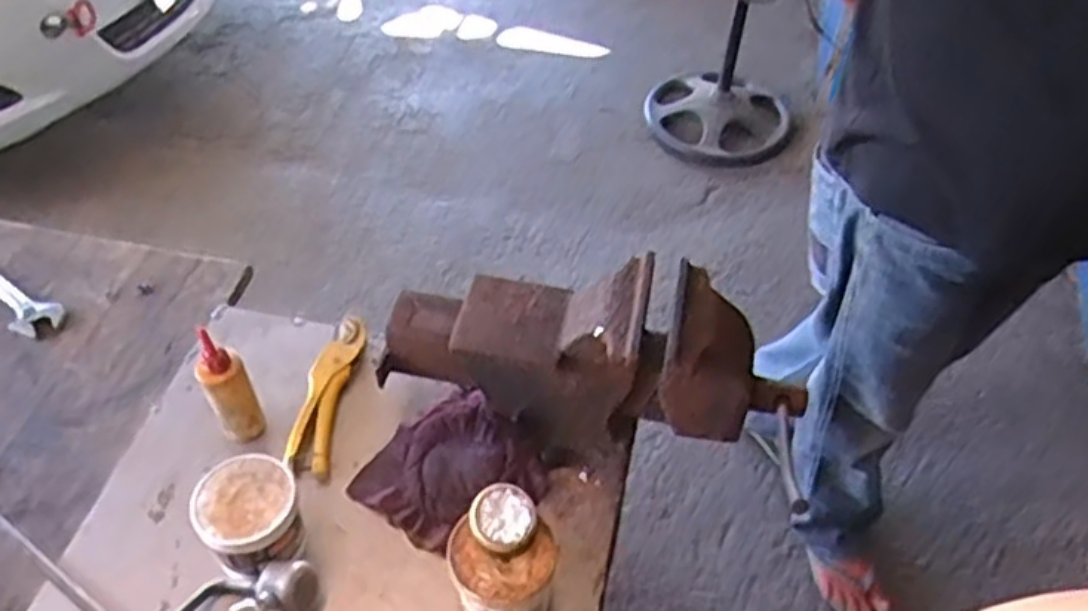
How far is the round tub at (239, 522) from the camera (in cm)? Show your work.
Edge pixels: (246, 453), (246, 578)
Actual span across the line of sight ≈ 11.5 cm
Span in the image = 578 - 453 = 125 px
Focal length ≈ 880 px
Depth = focal length × actual span / span in the image = 880 × 11.5 / 125 = 81.0 cm
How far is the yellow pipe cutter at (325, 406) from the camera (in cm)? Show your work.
Edge pixels: (357, 317), (312, 473)
Actual span across the line of sight ≈ 17.7 cm
Span in the image = √((357 - 312)² + (473 - 317)²) = 162 px
Depth = focal length × actual span / span in the image = 880 × 17.7 / 162 = 96.1 cm
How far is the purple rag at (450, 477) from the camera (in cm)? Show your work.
Edge pixels: (380, 516), (524, 426)
Actual span across the line of sight ≈ 17.0 cm
Span in the image = √((524 - 380)² + (516 - 426)²) = 170 px
Depth = focal length × actual span / span in the image = 880 × 17.0 / 170 = 88.0 cm
